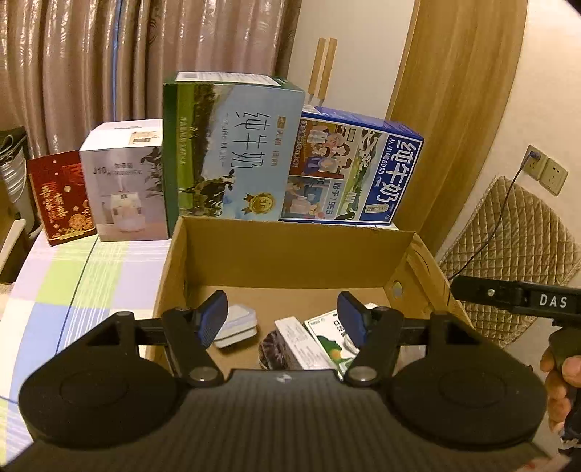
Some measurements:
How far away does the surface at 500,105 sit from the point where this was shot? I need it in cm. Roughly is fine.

Depth: 61 cm.

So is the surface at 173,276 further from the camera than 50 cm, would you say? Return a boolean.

false

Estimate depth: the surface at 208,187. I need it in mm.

I'd say 413 mm.

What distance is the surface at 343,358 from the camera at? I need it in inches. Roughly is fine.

That's 12 in.

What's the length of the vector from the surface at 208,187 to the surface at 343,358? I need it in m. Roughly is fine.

Best guess: 0.32 m.

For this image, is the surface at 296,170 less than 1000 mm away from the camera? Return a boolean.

true

